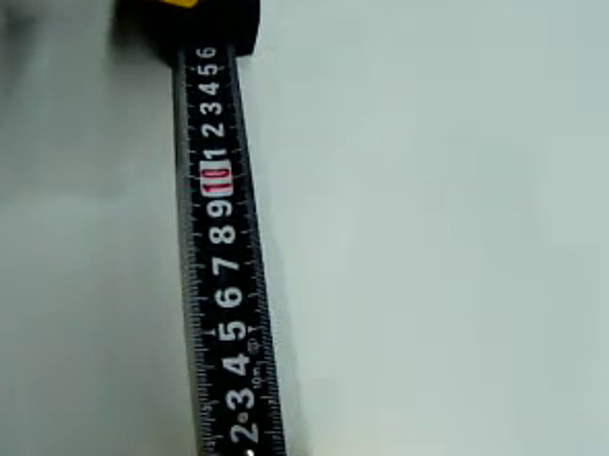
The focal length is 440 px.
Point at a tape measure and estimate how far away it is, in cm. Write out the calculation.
Pixel: (232, 349)
Edge pixels: (184, 281), (262, 274)
Span in pixels = √((262 − 184)² + (281 − 274)²) = 78 px
True span ≈ 2.3 cm
Distance = focal length × true span ÷ span in pixels = 440 × 2.3 ÷ 78 = 13.0 cm
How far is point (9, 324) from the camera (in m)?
0.14
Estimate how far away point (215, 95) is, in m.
0.14
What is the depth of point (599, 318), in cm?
13.2
